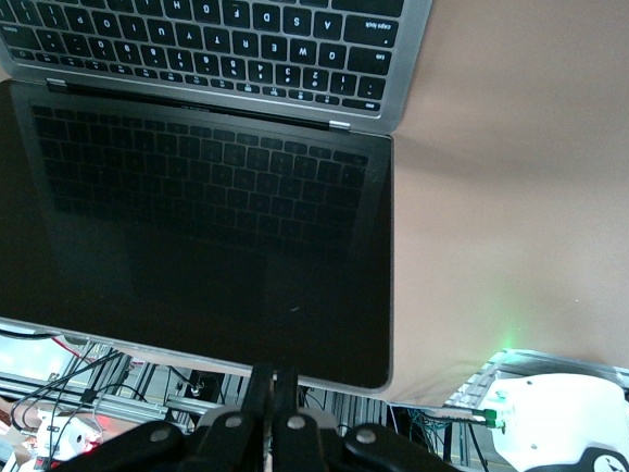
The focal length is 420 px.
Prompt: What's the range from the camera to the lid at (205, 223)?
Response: 22 cm

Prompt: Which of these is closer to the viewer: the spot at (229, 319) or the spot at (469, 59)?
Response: the spot at (229, 319)

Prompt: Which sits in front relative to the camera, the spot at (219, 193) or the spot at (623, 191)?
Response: the spot at (219, 193)

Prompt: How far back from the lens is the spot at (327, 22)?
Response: 25 cm

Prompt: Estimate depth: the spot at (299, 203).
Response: 24 cm

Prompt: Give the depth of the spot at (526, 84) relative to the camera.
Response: 27 cm

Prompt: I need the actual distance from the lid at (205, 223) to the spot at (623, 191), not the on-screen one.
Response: 31 cm

